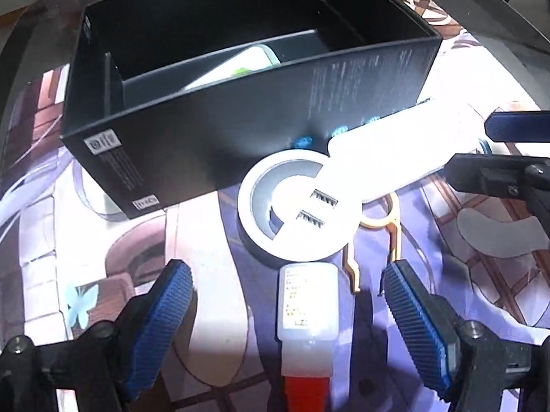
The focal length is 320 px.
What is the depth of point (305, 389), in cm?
10.8
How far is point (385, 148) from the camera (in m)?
0.166
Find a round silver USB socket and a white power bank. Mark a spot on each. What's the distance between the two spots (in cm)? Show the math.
Round silver USB socket: at (297, 208), depth ≈ 14.8 cm
White power bank: at (401, 149), depth ≈ 16.6 cm
Offset across the image ≈ 6.4 cm
Depth offset = 16.6 - 14.8 = 1.8 cm
Total distance = sqrt(offset across the image^2 + depth offset^2) = sqrt(6.4^2 + 1.8^2) = 6.6 cm
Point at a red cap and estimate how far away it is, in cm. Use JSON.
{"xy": [306, 410], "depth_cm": 10.4}
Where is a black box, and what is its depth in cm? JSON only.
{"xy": [247, 112], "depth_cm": 12.8}
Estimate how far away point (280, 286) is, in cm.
13.5
